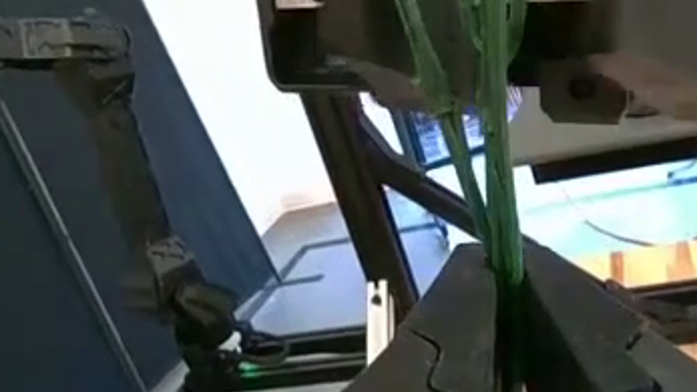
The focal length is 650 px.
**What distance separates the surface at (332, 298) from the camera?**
2.82 m.

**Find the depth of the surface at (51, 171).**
2.26 m.

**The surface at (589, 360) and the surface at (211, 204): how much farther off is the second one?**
2.85 m.

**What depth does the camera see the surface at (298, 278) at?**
3.17 m.

